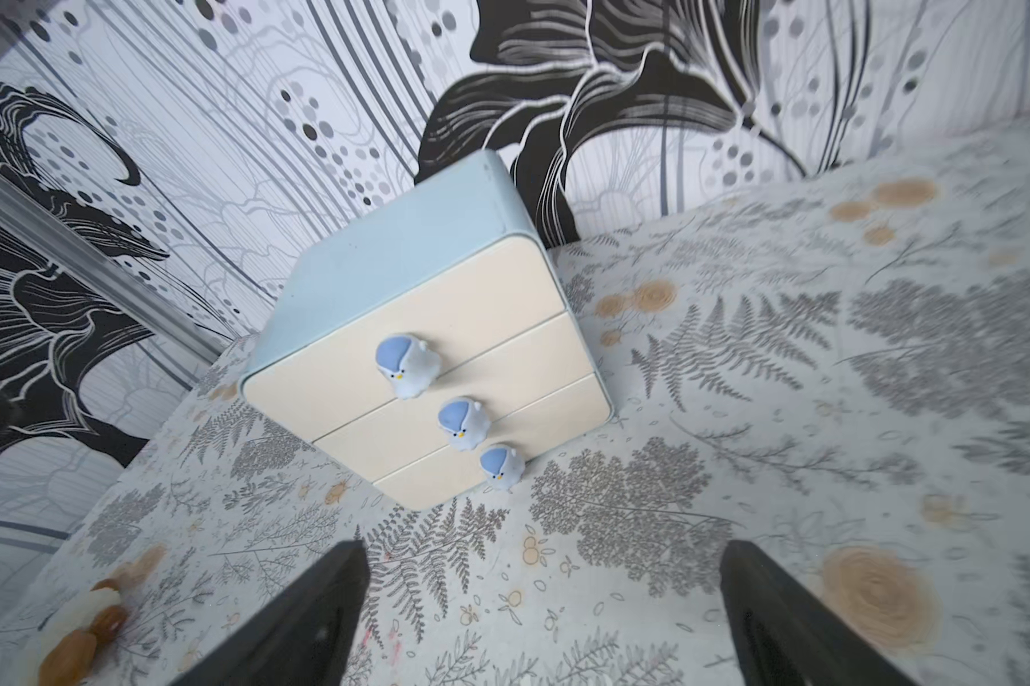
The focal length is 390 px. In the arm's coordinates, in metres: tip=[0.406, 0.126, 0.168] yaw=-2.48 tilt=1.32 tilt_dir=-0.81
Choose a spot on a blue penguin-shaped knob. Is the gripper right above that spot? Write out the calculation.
Blue penguin-shaped knob: at (409, 363)
Going straight down, the gripper lands at: (660, 681)
Gap right in the image ≈ -0.071 m
Gap up in the image ≈ 0.092 m
Image right, in the arm's axes = (cos(yaw), sin(yaw)) = (cos(-2.48), sin(-2.48)) = (-0.789, -0.614)
Image up, in the arm's axes = (-sin(yaw), cos(yaw)) = (0.614, -0.789)
Move = gap right × image right + gap up × image up = -0.071 × (-0.789, -0.614) + 0.092 × (0.614, -0.789) = (0.113, -0.029) m
Goal = tip + move = (0.406, 0.126) + (0.113, -0.029) = (0.519, 0.097) m
Length of the move = √(0.113² + (-0.029)²) = 0.117 m
Lined up (within 0.02 m)? 0.117 ≥ 0.02, so no
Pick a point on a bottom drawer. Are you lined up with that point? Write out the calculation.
Bottom drawer: at (574, 408)
Going straight down, the gripper lands at: (660, 681)
Gap right in the image ≈ -0.022 m
Gap up in the image ≈ 0.131 m
Image right, in the arm's axes = (cos(yaw), sin(yaw)) = (cos(-2.48), sin(-2.48)) = (-0.789, -0.614)
Image up, in the arm's axes = (-sin(yaw), cos(yaw)) = (0.614, -0.789)
Move = gap right × image right + gap up × image up = -0.022 × (-0.789, -0.614) + 0.131 × (0.614, -0.789) = (0.098, -0.090) m
Goal = tip + move = (0.406, 0.126) + (0.098, -0.090) = (0.504, 0.036) m
Length of the move = √(0.098² + (-0.090)²) = 0.133 m
Lined up (within 0.02 m)? 0.133 ≥ 0.02, so no
